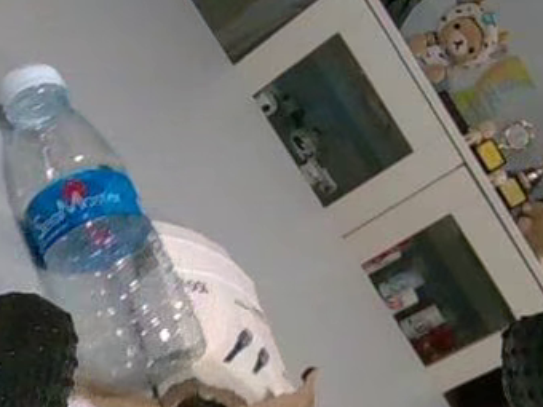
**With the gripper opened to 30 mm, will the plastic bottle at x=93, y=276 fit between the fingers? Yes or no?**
no

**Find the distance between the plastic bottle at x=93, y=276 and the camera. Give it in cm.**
26.7 cm, roughly.

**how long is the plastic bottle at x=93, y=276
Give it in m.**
I'd say 0.159 m.

